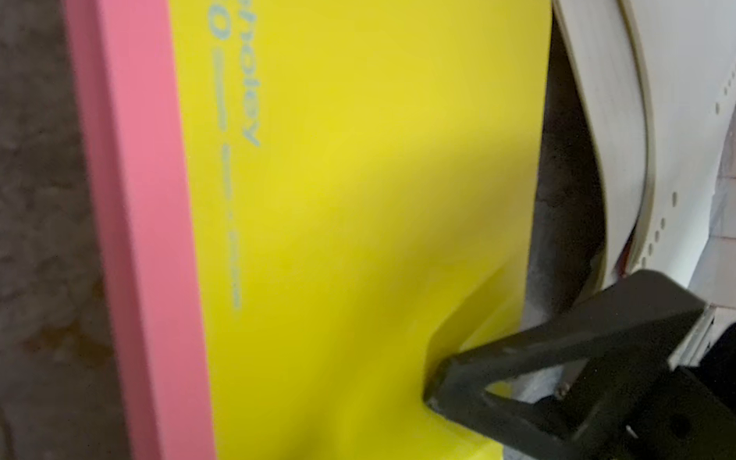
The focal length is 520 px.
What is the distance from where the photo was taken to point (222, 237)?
77mm

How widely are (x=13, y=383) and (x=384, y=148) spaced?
78 millimetres

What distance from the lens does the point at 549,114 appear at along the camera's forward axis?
19.0 centimetres

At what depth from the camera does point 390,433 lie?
12.7 cm

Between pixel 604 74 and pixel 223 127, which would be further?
pixel 604 74

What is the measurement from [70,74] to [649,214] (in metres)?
0.237

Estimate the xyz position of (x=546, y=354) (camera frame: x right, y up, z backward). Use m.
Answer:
(0.045, -0.031, -0.143)

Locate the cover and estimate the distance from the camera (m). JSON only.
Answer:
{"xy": [333, 148], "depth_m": 0.098}

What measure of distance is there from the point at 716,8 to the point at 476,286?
8.87 inches

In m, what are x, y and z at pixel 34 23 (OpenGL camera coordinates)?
(-0.040, 0.023, -0.059)

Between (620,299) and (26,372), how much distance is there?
0.147 m

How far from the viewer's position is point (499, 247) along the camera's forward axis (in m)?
0.166

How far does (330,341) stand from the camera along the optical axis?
0.103 meters

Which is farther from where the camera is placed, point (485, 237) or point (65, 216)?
point (485, 237)

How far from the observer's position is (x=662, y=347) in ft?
0.507

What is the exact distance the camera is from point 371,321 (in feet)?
0.375

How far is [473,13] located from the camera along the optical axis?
5.33 inches

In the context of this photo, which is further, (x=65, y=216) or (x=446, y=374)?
(x=446, y=374)
